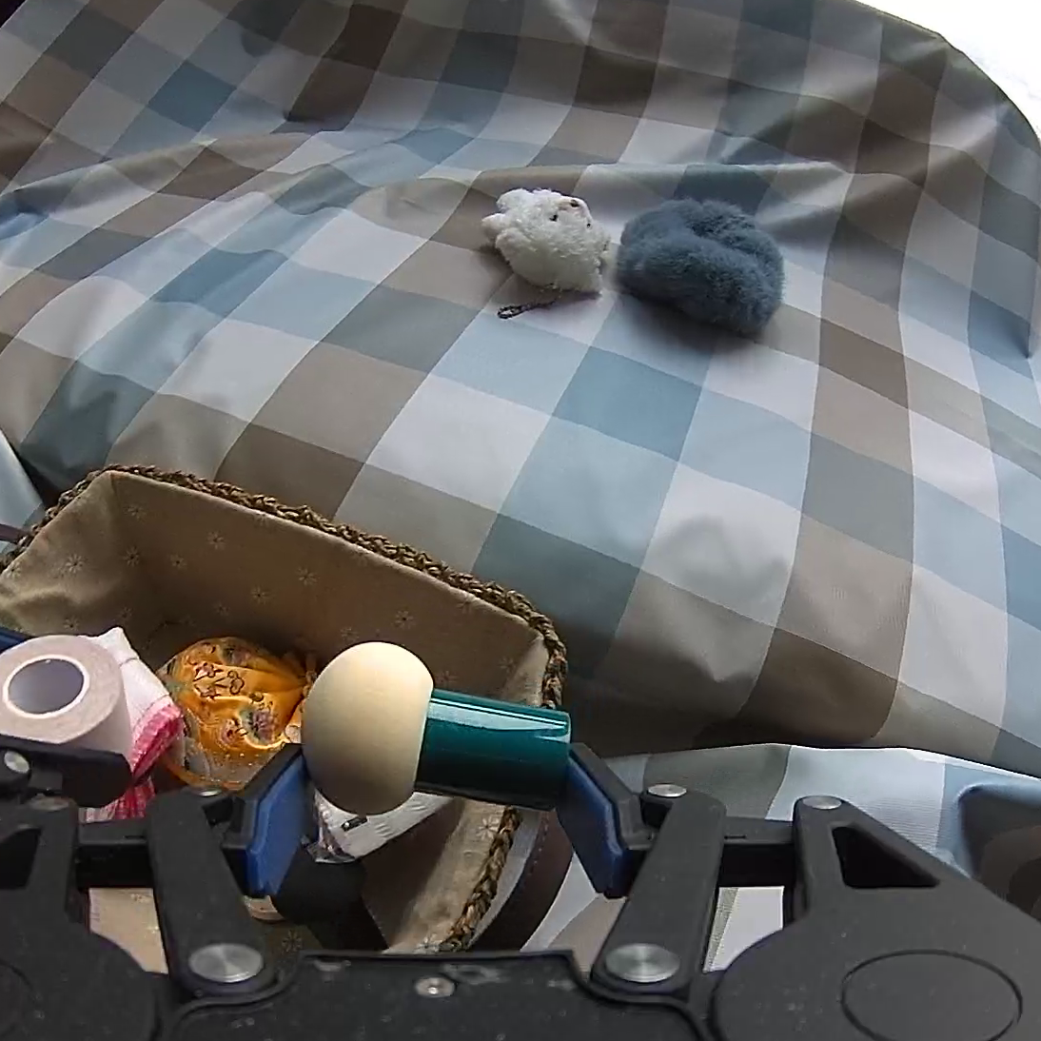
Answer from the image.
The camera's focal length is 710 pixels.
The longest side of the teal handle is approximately 2.8 centimetres.
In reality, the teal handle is 2.0 centimetres wide.
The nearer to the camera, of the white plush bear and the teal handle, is the teal handle.
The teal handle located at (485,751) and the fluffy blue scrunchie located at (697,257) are 31.1 centimetres apart.
